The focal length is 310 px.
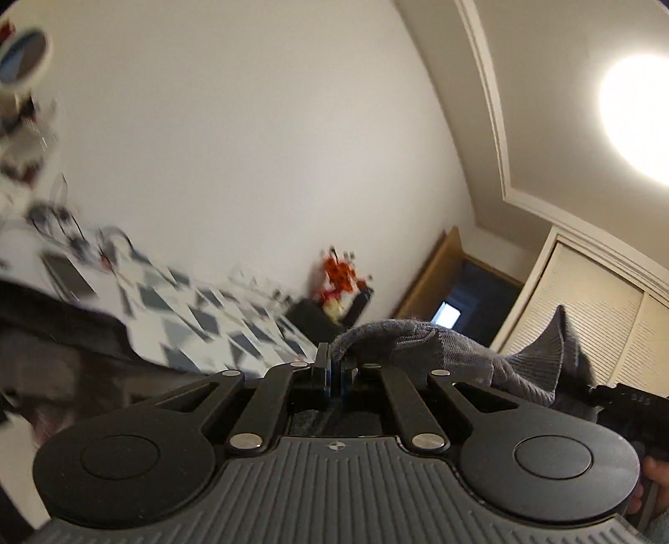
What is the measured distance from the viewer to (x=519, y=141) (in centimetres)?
167.6

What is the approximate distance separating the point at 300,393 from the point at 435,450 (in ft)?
0.169

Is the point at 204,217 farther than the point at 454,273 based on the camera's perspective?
No

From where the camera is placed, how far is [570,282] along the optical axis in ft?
6.497

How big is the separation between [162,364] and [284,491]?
2.031 ft

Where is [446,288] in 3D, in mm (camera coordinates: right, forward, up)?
(1094, 2951, -141)

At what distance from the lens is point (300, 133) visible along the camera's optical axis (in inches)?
46.75

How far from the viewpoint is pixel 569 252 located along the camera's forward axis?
2.039 meters

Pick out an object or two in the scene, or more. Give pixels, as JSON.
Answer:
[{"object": "grey knitted garment", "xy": [435, 347]}]

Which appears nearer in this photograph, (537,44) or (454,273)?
(537,44)

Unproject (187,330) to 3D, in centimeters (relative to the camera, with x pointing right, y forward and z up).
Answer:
(-39.8, 74.2, -14.9)

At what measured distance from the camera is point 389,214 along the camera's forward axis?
1.876 m

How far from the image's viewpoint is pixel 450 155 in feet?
6.870

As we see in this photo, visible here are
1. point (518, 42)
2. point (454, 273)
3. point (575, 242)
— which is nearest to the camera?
point (518, 42)

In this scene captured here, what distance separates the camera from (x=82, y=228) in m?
0.727

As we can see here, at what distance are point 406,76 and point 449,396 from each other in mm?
1812

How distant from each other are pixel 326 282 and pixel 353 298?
211 millimetres

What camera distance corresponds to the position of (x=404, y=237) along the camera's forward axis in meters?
2.123
